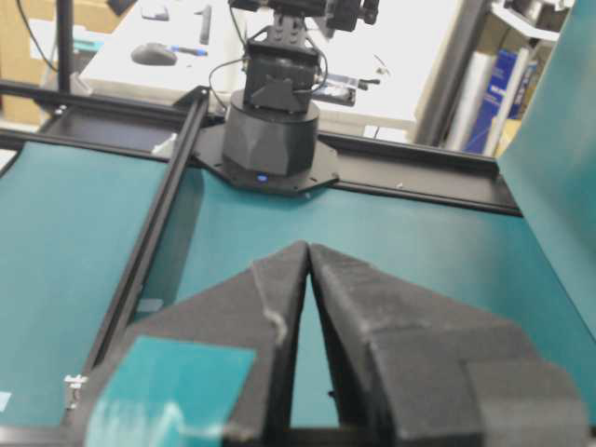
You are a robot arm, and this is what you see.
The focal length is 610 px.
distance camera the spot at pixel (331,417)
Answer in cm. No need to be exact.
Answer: 49
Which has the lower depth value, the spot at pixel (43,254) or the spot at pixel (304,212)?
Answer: spot at pixel (43,254)
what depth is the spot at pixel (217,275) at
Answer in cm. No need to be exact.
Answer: 62
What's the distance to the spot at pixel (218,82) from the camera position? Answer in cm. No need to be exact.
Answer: 105
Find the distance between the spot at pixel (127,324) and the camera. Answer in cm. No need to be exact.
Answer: 49
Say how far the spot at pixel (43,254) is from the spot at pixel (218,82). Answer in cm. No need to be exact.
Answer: 55
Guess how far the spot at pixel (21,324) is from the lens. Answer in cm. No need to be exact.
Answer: 52
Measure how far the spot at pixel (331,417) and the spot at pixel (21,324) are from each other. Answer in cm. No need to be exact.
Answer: 27
